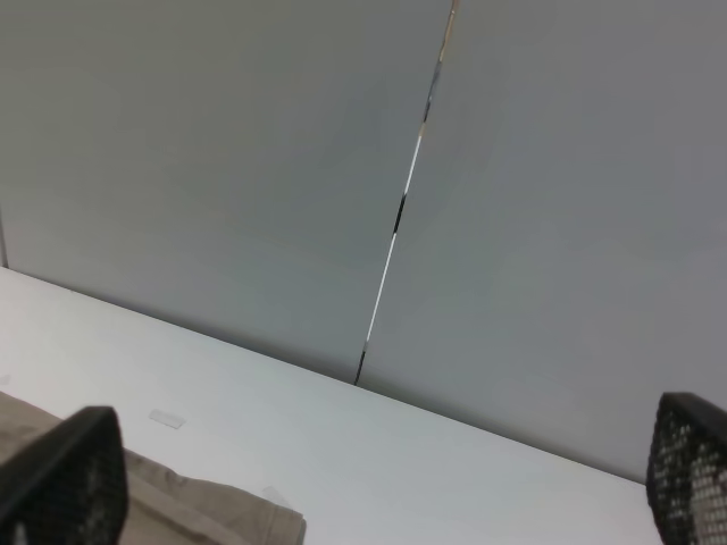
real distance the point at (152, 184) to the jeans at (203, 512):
295 mm
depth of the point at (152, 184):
641 mm
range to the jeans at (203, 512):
533 mm
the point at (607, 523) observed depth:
634 mm
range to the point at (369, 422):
665 mm
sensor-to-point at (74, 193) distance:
671 mm
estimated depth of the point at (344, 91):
545 mm
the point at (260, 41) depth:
541 mm
